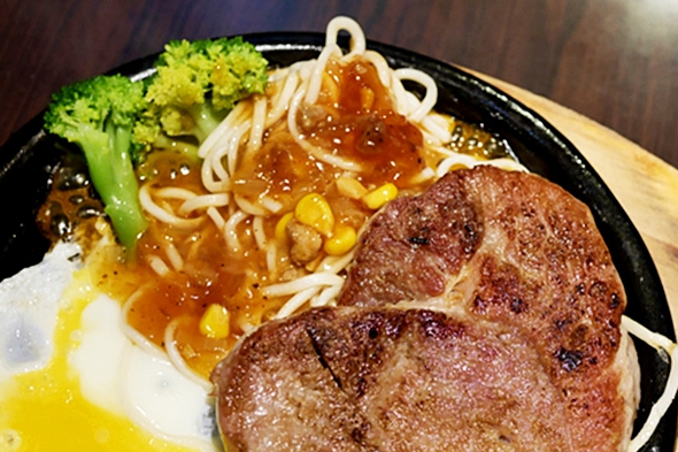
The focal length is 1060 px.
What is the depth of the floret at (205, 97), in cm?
34.2
